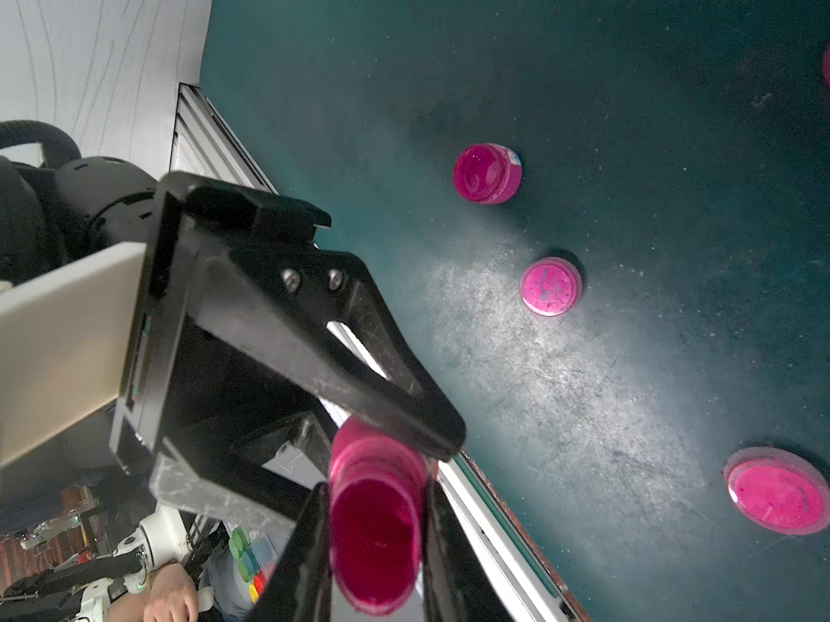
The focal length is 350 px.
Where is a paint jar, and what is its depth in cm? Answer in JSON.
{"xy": [379, 474], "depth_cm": 8.1}
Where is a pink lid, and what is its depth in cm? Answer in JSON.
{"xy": [552, 279], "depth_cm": 20.9}
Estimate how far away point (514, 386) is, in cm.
24.5
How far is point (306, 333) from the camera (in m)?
0.090
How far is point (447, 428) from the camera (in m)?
0.093
